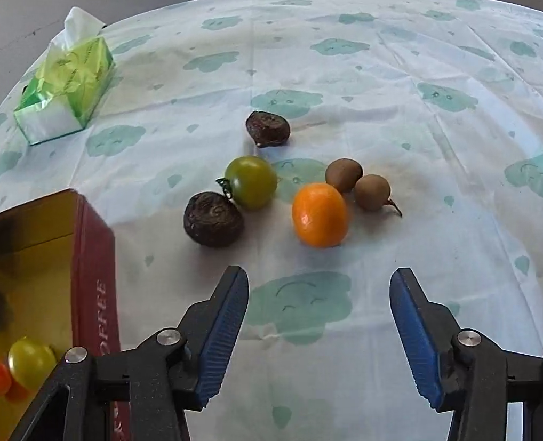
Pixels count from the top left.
Relative to the camera, is the surface at (200, 10) farther off than the surface at (373, 82)? (yes/no)

yes

Report the point-to-point distance between the toffee tin near (93, 286) and the surface at (330, 13).

18in

Please report the distance between the lens and the toffee tin near (93, 286).

7in

